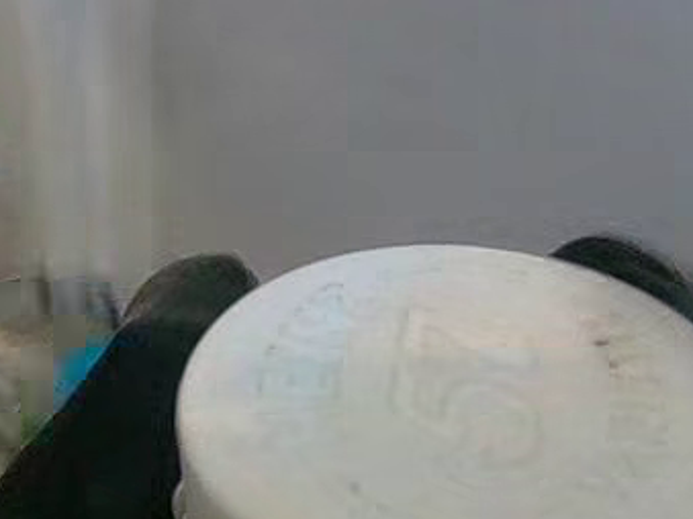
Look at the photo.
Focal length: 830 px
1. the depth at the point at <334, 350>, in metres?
0.061
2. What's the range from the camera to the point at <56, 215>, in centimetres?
39.8
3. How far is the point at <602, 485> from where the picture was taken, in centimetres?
5.4
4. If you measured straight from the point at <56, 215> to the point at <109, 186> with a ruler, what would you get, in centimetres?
5.1
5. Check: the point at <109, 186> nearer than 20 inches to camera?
Yes.
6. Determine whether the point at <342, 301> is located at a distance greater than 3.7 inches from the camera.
No.
